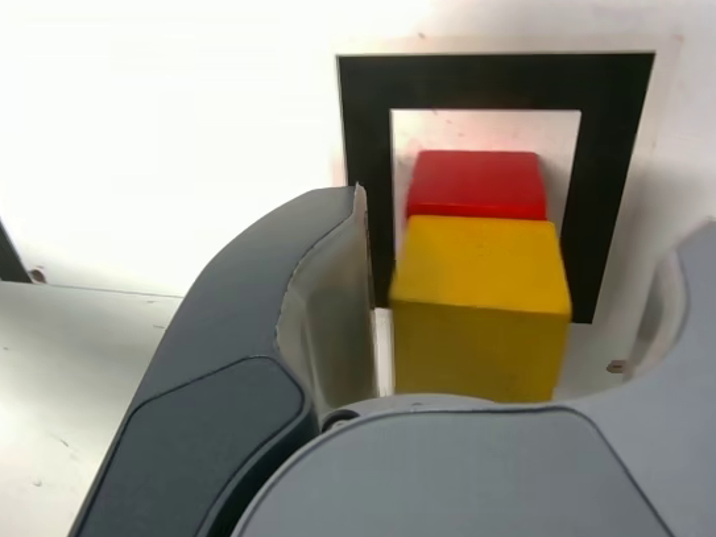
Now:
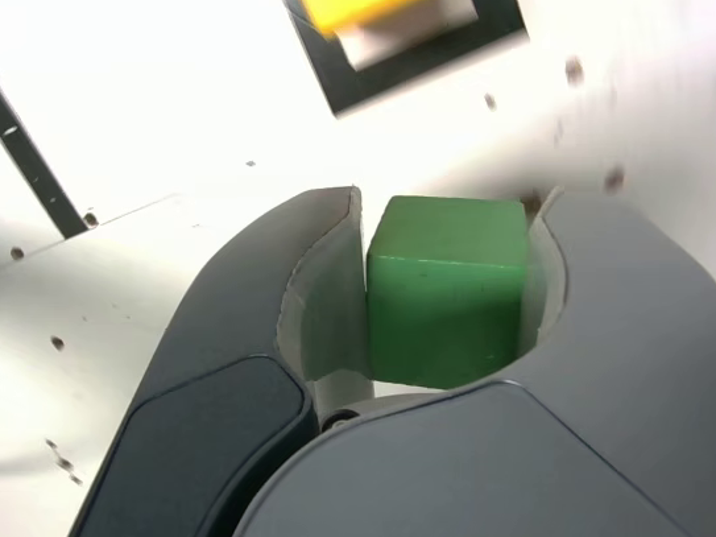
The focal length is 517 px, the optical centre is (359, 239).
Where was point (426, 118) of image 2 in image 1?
hidden
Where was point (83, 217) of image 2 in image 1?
[29, 270]
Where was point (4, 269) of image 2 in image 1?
out of view
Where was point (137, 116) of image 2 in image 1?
[123, 212]
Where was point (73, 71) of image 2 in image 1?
[51, 138]
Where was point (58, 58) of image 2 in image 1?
[35, 117]
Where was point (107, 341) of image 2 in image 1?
[30, 372]
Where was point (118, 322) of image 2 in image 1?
[47, 363]
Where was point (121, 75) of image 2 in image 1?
[114, 167]
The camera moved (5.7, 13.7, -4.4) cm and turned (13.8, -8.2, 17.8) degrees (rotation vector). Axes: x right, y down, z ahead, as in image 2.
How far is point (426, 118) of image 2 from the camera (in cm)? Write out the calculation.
Match in image 1: hidden, so can't triangulate
Depth ≈ 25.1 cm
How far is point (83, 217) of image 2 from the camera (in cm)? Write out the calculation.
Match in image 1: (29, 270)
Lens distortion: small
Without the rotation = (29, 270) rotated by (-13.8, 8.2, -17.8) degrees = (150, 480)
Disparity in y = 480 - 217 = 263 px
Pixels from centre = 480 - 239 = 241 px
Depth = (focal length · move down - pixels from centre · move ahead) / disparity = (517 · 13.7 - 241 · (-4.4)) / 263 = (7082.9 - (-1060.4)) / 263 = 8143.3 / 263 = 31.0 cm
